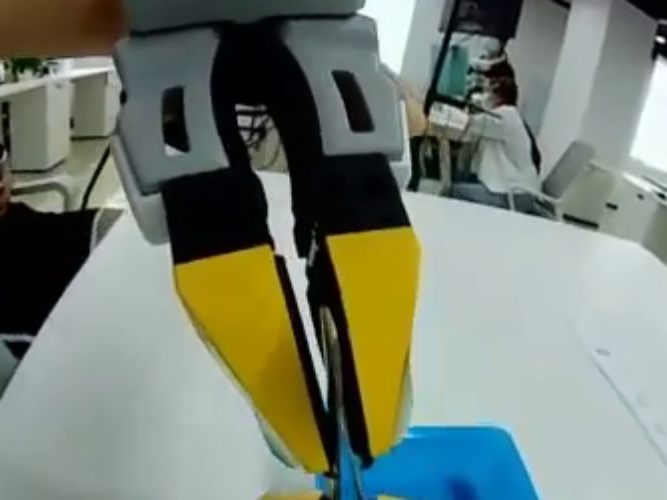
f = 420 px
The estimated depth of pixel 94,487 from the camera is 0.20 meters.
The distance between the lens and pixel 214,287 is 0.08 meters.
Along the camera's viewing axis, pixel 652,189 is 2.67 meters out.
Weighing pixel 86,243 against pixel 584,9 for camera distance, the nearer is pixel 86,243.
